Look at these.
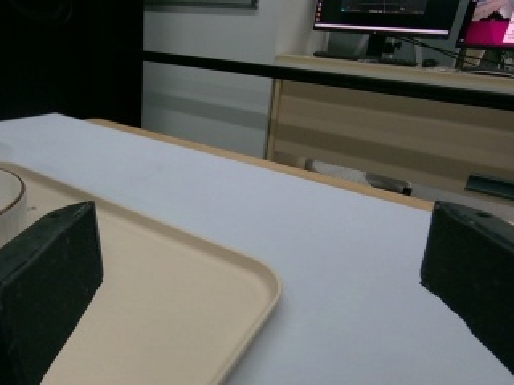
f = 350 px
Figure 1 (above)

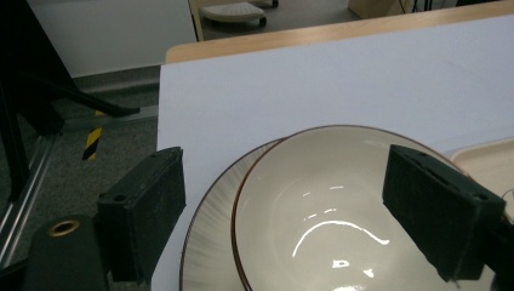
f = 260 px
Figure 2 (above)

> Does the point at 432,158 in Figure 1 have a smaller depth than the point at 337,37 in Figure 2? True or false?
false
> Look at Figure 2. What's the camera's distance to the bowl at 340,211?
19 cm
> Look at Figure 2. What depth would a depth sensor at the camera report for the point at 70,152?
102 cm
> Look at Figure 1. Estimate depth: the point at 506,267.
7 cm
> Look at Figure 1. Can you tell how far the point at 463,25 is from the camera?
135 cm
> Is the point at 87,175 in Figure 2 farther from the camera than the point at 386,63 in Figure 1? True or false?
false
